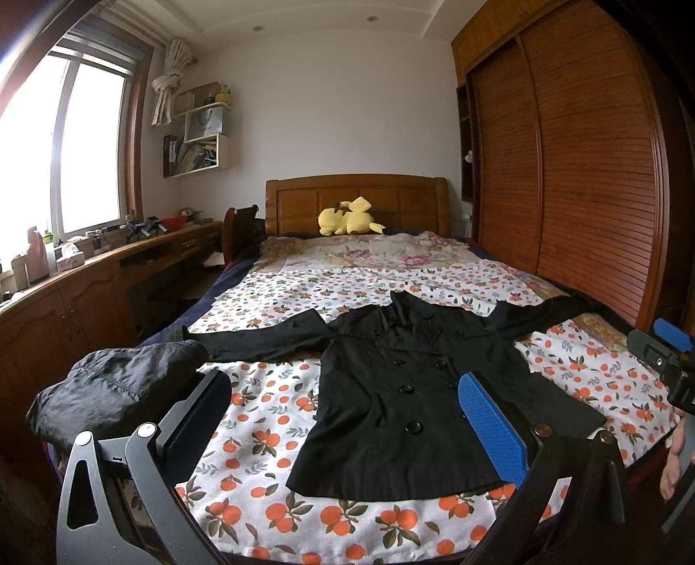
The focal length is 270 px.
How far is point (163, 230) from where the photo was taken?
140.0 centimetres

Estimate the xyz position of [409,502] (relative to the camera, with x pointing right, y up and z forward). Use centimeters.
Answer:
(6.7, -21.6, 21.5)

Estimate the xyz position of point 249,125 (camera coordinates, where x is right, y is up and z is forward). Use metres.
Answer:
(-0.808, 1.427, 1.866)

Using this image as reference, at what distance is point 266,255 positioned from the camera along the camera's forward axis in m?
1.557

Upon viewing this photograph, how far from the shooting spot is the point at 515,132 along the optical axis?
1205 mm

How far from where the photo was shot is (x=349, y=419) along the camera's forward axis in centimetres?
34.8

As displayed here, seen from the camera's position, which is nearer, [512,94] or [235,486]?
[235,486]

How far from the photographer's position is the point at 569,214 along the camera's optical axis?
0.876m

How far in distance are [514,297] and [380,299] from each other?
0.484 metres

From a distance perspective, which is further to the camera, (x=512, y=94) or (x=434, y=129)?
(x=434, y=129)

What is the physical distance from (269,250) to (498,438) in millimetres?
1694

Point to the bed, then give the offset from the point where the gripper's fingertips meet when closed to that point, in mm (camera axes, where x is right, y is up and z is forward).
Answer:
(261, 438), offset (-110, -156, 181)

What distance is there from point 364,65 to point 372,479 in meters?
2.604

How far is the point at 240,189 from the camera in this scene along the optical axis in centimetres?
202.8

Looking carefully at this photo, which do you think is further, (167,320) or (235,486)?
(167,320)

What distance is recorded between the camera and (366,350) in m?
0.538

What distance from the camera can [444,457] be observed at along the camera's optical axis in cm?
25.5

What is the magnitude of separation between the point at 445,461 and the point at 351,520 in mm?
123
